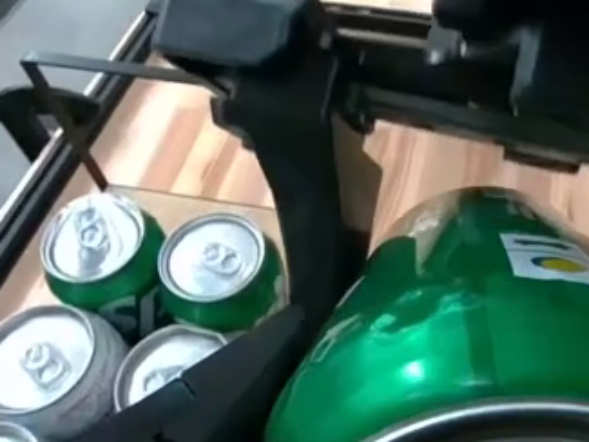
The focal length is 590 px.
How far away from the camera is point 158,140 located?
0.610 metres

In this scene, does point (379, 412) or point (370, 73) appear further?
point (370, 73)

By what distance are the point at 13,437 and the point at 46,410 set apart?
0.68 inches

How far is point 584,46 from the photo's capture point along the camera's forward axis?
10.3 centimetres

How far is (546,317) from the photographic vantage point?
2.75 inches

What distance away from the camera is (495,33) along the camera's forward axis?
0.113 m

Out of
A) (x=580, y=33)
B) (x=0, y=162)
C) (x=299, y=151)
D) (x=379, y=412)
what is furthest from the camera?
(x=0, y=162)

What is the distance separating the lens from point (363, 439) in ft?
0.210

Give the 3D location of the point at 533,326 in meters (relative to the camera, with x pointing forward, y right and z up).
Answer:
(0.068, 0.029, -0.013)

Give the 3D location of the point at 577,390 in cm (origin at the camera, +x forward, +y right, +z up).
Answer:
(5.8, 3.0, -1.8)

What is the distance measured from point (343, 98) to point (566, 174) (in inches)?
18.16

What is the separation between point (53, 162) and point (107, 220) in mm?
291

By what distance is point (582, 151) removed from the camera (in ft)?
0.403

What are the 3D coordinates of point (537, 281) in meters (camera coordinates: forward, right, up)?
(0.079, 0.034, -0.009)

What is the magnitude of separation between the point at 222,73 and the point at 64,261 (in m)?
0.227

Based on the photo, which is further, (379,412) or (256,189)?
(256,189)

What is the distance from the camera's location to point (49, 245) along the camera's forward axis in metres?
0.335

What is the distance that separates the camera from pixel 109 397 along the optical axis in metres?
0.298

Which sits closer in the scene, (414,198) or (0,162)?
(414,198)

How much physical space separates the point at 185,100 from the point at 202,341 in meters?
0.398

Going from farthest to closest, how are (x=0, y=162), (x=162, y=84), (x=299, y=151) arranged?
(x=0, y=162)
(x=162, y=84)
(x=299, y=151)

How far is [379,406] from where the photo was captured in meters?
0.066

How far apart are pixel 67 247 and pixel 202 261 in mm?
72
